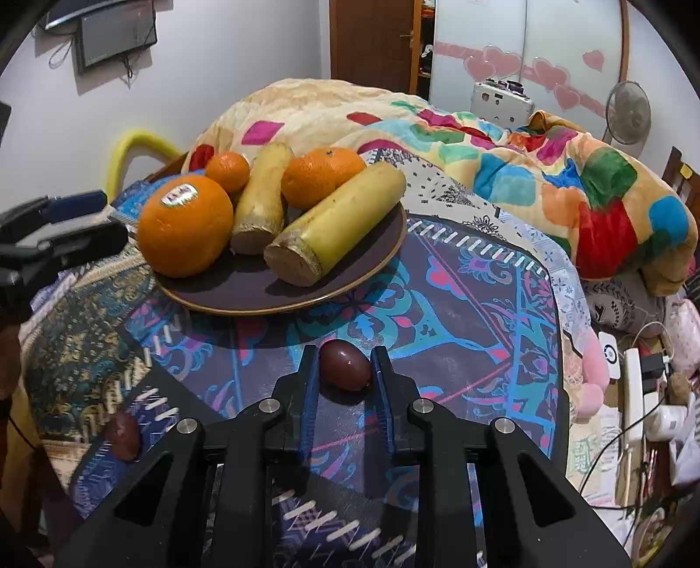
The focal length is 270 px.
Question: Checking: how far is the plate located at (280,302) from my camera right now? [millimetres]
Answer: roughly 135 mm

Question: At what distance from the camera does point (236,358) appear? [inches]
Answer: roughly 5.2 in

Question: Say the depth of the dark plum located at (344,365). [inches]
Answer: roughly 4.5 in

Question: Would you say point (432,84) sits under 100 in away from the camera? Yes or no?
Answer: yes

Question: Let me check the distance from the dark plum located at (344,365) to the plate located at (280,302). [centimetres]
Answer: roughly 4.6 cm

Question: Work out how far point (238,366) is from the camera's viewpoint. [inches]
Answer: roughly 5.1 in

